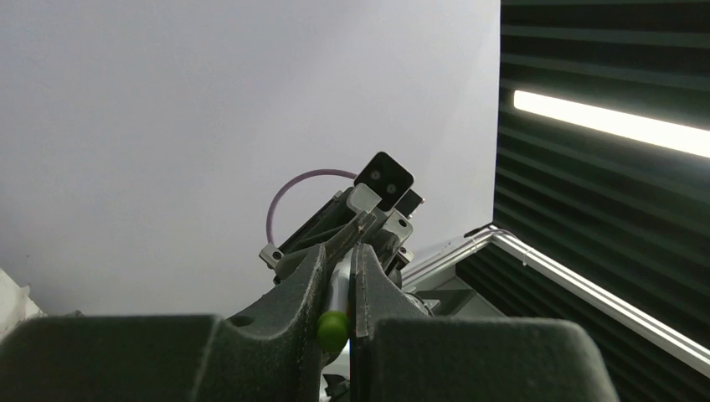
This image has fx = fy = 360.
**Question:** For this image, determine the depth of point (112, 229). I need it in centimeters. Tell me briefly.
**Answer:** The camera is 57.6 cm from point (112, 229).

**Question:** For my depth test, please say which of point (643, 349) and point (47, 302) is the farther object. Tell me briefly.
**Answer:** That's point (643, 349).

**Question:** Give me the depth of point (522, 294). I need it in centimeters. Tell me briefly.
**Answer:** I'd estimate 340.3 cm.

